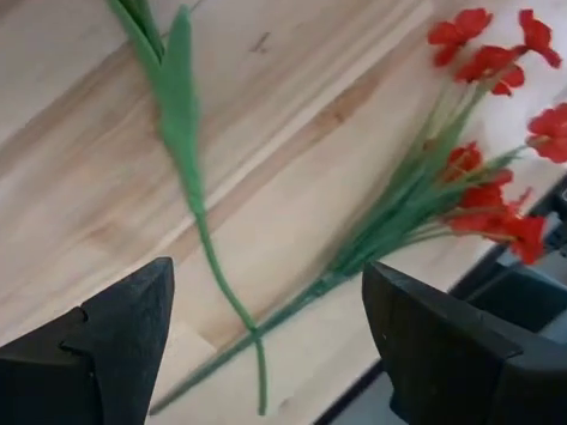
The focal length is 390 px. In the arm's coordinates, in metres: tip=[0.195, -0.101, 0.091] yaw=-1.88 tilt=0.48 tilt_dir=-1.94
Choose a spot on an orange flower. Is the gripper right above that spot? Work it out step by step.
Orange flower: at (560, 138)
Where the gripper would land: (165, 185)
Offset right in the picture ≈ 0.233 m
Offset up in the picture ≈ 0.014 m
Picture right, in the arm's axes = (cos(yaw), sin(yaw)) = (cos(-1.88), sin(-1.88)) = (-0.304, -0.953)
Picture up, in the arm's axes = (-sin(yaw), cos(yaw)) = (0.953, -0.304)
Move = offset right × picture right + offset up × picture up = 0.233 × (-0.304, -0.953) + 0.014 × (0.953, -0.304) = (-0.057, -0.226) m
Goal = tip + move = (0.195, -0.101) + (-0.057, -0.226) = (0.138, -0.327) m
Distance to move = √((-0.057)² + (-0.226)²) = 0.233 m
Lined up (within 0.02 m)? 0.233 ≥ 0.02, so no
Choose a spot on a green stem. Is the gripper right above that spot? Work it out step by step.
Green stem: at (200, 216)
Where the gripper would land: (165, 185)
Offset right in the picture ≈ 0.018 m
Offset up in the picture ≈ -0.020 m
Picture right, in the arm's axes = (cos(yaw), sin(yaw)) = (cos(-1.88), sin(-1.88)) = (-0.304, -0.953)
Picture up, in the arm's axes = (-sin(yaw), cos(yaw)) = (0.953, -0.304)
Move = offset right × picture right + offset up × picture up = 0.018 × (-0.304, -0.953) + (-0.020) × (0.953, -0.304) = (-0.025, -0.011) m
Goal = tip + move = (0.195, -0.101) + (-0.025, -0.011) = (0.170, -0.112) m
Distance to move = √((-0.025)² + (-0.011)²) = 0.027 m
Lined up (within 0.02 m)? 0.027 ≥ 0.02, so no
